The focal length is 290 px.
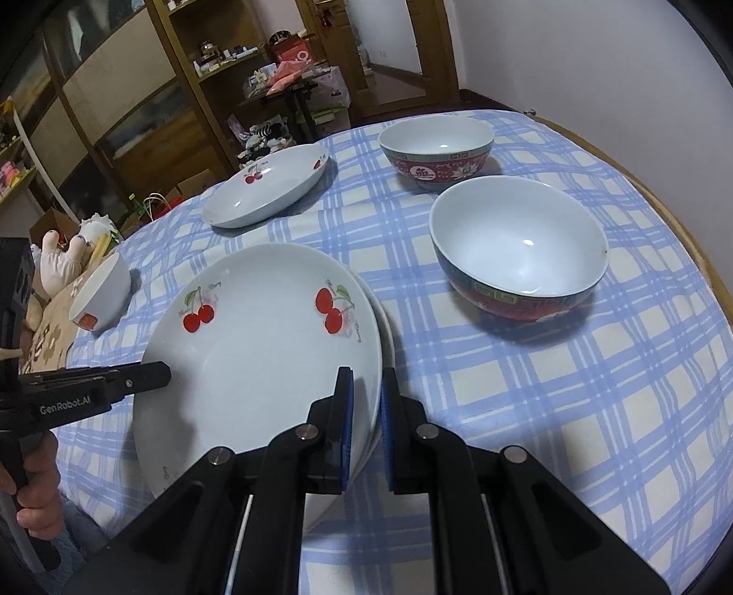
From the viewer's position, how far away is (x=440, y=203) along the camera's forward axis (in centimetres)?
16.8

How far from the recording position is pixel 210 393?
0.169 metres

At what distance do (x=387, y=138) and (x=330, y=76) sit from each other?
4.271ft

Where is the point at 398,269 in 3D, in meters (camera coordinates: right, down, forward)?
(0.023, -0.021, 0.207)

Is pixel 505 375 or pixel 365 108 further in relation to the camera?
pixel 365 108

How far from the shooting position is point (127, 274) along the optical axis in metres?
0.319

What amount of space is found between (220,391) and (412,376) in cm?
12.7

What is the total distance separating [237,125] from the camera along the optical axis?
118.6 centimetres

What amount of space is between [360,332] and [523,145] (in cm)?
32.0

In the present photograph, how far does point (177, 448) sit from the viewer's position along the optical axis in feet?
0.469

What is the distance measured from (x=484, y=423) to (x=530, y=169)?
0.836ft

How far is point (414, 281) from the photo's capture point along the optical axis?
7.76 inches

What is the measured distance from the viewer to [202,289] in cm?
19.2

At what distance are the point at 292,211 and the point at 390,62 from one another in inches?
81.96

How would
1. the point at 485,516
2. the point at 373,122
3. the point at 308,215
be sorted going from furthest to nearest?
the point at 373,122 → the point at 308,215 → the point at 485,516

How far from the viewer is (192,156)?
1146mm

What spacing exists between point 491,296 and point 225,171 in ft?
4.964

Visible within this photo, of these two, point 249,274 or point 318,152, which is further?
point 318,152

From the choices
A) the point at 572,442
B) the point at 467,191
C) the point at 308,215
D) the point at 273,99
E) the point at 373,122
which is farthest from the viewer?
the point at 373,122

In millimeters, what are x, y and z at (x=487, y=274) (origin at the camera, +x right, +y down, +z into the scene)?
(83, -16, 183)

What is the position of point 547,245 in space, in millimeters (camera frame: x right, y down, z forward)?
(127, -37, 171)

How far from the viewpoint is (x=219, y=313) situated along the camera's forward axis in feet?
0.635
